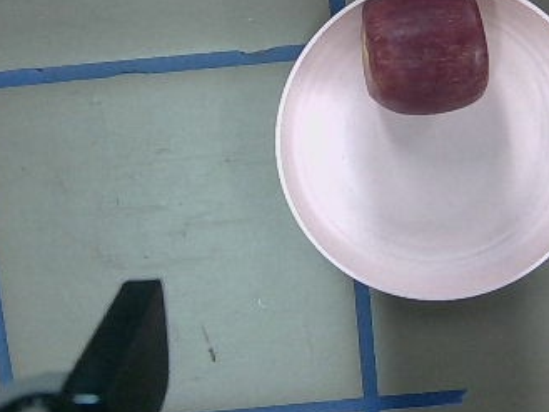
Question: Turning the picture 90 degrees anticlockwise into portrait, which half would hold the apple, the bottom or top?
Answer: top

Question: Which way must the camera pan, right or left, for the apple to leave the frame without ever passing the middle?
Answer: left

